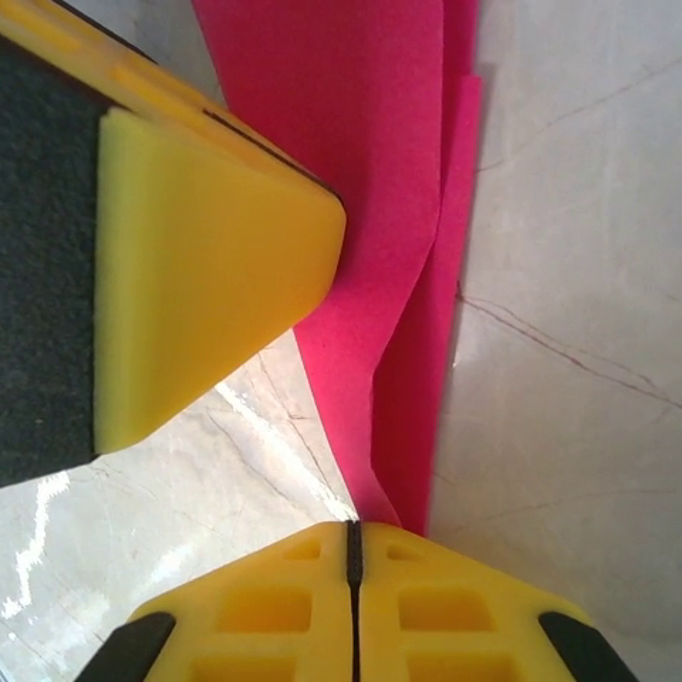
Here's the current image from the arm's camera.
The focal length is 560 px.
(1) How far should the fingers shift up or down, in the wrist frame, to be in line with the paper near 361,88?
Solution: About 70 mm up.
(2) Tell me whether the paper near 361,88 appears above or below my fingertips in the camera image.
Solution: In the camera image, the paper near 361,88 is above the fingertips.
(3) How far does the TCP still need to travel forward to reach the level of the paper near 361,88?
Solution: It's 12 mm.
